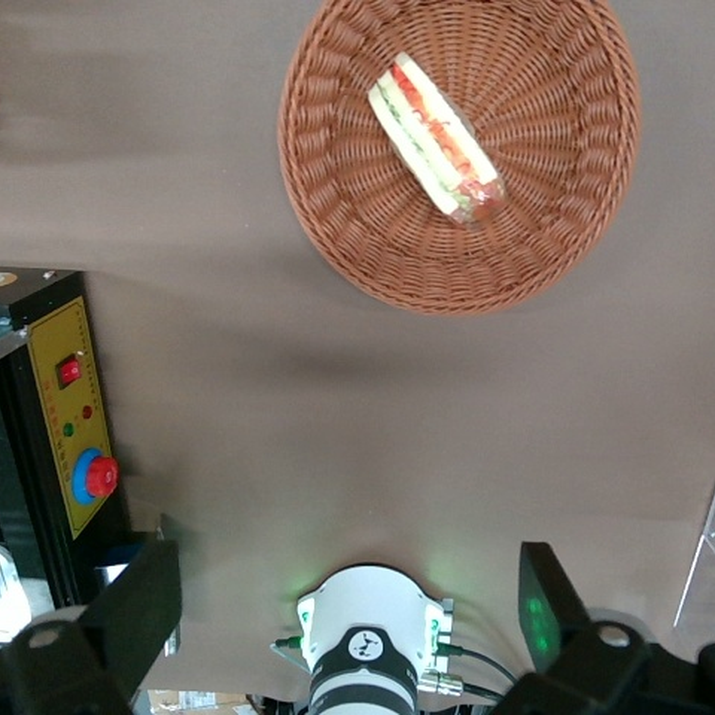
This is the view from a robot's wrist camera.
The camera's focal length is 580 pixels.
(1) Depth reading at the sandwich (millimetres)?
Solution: 431
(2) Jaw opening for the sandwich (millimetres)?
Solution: 53
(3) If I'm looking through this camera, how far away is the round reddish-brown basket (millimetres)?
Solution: 543
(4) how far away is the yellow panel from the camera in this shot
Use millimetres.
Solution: 561
